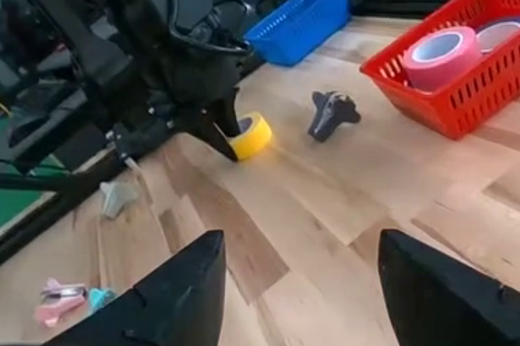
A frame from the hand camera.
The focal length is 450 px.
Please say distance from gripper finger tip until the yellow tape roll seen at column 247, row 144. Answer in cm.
41.3
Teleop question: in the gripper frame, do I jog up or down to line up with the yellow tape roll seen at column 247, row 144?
down
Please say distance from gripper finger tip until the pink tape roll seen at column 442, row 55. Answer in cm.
33.2
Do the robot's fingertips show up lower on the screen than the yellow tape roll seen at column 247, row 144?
yes
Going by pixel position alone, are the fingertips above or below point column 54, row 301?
above
